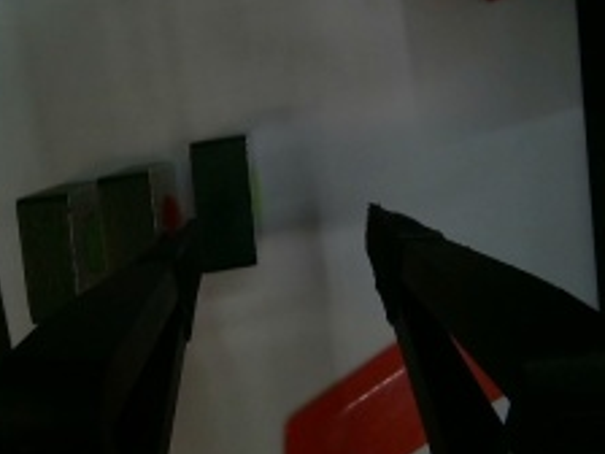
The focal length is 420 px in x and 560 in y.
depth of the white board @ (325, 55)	18.7 centimetres
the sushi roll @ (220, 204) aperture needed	2.1 centimetres
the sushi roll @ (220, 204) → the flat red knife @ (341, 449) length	11.2 centimetres
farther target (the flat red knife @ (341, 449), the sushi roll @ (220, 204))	the flat red knife
